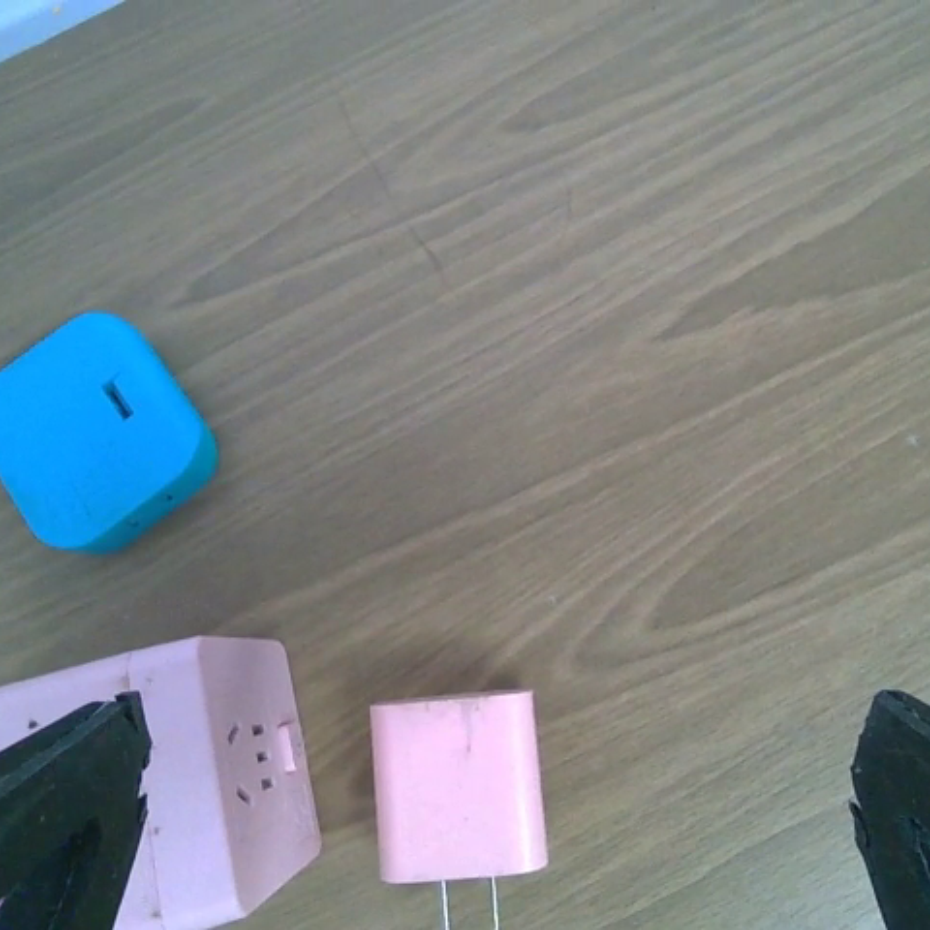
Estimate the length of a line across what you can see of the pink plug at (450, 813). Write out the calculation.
Real size ≈ 4.0 cm
Edges: (378, 819), (541, 806)
Apparent size = √((541 - 378)² + (819 - 806)²) = 164 px
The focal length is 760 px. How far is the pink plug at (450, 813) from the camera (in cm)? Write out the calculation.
Distance = focal length · real size / apparent size = 760 · 4.0 / 164 = 18.5 cm
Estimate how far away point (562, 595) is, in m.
0.220
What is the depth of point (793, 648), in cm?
21.2
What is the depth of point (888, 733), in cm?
8.7
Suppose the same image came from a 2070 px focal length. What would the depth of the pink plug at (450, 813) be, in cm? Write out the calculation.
Distance = focal length · real size / apparent size = 2070 · 4.0 / 164 = 50.5 cm
